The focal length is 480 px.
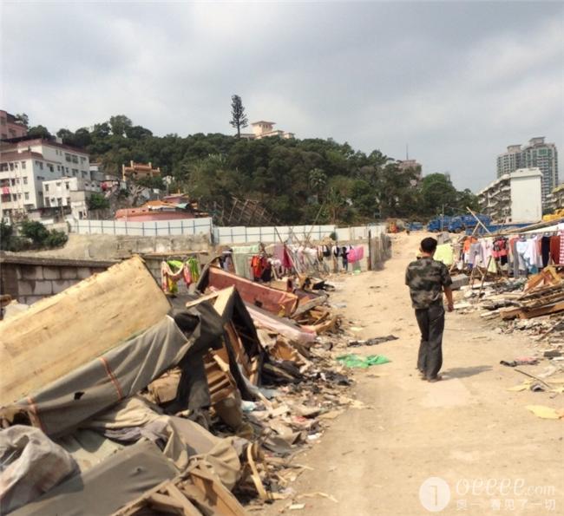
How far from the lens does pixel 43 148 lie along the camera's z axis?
65.8 metres

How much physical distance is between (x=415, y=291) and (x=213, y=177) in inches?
2192

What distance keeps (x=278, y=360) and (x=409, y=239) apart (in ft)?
124

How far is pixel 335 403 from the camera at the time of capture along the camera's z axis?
604 centimetres

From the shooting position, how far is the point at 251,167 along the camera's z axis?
214 ft

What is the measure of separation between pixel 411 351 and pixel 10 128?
8727 centimetres

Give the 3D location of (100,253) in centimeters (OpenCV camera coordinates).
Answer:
(-1402, -33, 3716)

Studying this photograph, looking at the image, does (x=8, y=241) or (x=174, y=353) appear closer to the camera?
(x=174, y=353)

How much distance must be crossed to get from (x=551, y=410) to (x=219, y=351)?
11.6ft

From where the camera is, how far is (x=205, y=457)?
3.51 meters

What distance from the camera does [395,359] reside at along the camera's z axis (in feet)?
26.7

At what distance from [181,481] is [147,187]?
7382 cm

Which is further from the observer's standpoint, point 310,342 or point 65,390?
point 310,342

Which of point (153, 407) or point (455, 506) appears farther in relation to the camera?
point (153, 407)

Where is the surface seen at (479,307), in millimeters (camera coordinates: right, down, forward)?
(5254, 1316, 12820)

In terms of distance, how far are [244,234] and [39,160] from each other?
4241cm

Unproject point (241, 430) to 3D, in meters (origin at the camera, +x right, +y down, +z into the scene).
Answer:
(-0.39, 1.67, 4.66)

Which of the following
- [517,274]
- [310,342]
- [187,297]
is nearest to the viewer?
[187,297]

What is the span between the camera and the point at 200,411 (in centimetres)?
428

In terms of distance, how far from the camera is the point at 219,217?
57.1 metres

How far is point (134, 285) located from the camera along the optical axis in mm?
4297

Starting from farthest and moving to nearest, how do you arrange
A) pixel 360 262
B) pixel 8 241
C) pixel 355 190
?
1. pixel 355 190
2. pixel 8 241
3. pixel 360 262

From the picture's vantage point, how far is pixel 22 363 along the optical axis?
143 inches
